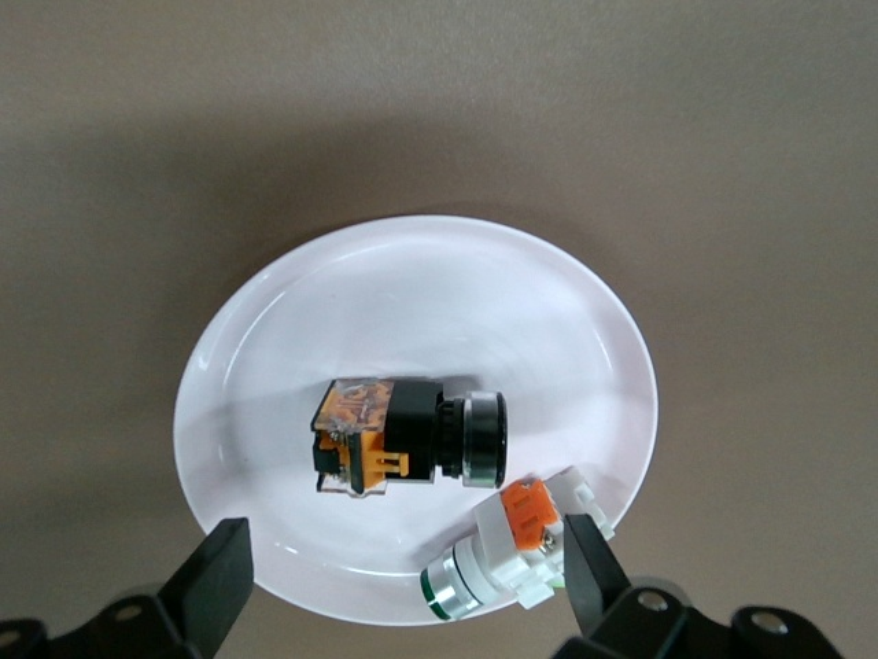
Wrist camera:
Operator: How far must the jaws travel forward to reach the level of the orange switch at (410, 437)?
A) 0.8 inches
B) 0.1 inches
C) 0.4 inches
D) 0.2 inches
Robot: A
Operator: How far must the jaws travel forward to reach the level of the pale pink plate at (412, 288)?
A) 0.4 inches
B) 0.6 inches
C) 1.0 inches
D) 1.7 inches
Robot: D
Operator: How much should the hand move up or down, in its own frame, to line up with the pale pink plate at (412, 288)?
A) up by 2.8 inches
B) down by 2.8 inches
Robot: A
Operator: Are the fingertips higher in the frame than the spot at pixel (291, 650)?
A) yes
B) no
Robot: A
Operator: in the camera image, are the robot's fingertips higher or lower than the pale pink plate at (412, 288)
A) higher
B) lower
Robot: B
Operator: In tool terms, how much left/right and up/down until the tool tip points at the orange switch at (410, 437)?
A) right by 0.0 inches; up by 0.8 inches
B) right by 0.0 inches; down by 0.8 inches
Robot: A
